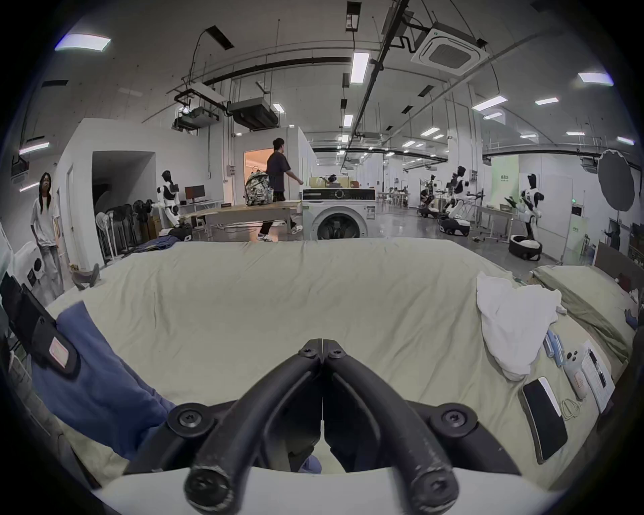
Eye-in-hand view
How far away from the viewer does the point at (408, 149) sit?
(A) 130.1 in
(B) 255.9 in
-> (B) 255.9 in
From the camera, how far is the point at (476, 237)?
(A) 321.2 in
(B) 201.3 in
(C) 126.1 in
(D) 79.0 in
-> (C) 126.1 in
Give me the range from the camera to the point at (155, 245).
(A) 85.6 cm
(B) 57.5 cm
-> (A) 85.6 cm
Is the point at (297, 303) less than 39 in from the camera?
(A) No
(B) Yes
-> (B) Yes
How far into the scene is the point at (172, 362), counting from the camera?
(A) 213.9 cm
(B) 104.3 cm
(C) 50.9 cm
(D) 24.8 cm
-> (D) 24.8 cm
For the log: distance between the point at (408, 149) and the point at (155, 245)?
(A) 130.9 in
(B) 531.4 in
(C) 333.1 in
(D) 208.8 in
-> (C) 333.1 in
